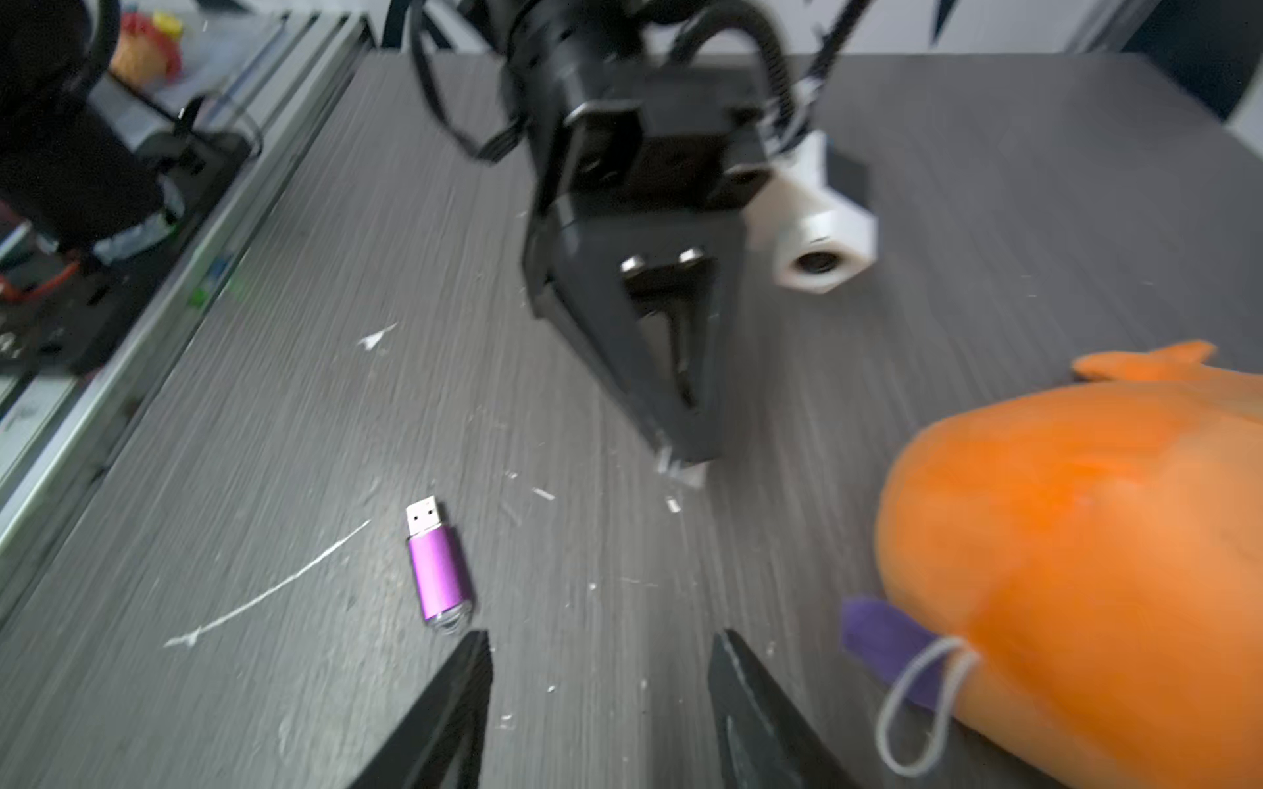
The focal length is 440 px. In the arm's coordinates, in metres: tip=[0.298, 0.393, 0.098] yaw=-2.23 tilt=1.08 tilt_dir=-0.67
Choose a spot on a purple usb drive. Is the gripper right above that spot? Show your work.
Purple usb drive: at (431, 540)
Going straight down, the gripper lands at: (606, 683)
Gap right in the image ≈ -0.071 m
Gap up in the image ≈ 0.046 m
Image right, in the arm's axes = (cos(yaw), sin(yaw)) = (cos(-2.23), sin(-2.23)) = (-0.612, -0.790)
Image up, in the arm's axes = (-sin(yaw), cos(yaw)) = (0.790, -0.612)
Move = gap right × image right + gap up × image up = -0.071 × (-0.612, -0.790) + 0.046 × (0.790, -0.612) = (0.080, 0.028) m
Goal = tip + move = (0.298, 0.393) + (0.080, 0.028) = (0.378, 0.421) m
Distance to move = √(0.080² + 0.028²) = 0.085 m
Lined up (within 0.02 m)? 0.085 ≥ 0.02, so no
